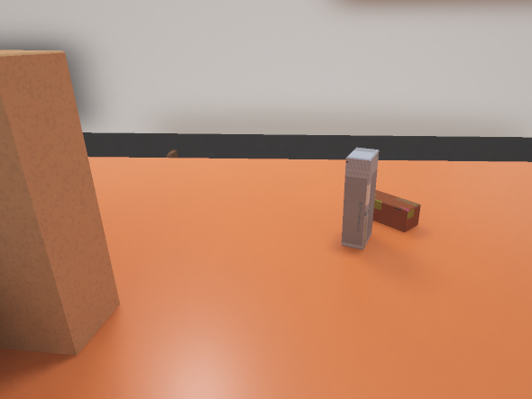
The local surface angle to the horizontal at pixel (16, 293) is 90°.
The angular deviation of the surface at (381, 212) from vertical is 0°.
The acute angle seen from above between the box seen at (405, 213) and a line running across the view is 51°.
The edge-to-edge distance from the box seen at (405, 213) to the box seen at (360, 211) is 2 cm.
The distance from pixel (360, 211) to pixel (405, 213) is 5 cm.
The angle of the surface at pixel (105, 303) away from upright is 0°.
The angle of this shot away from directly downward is 67°.
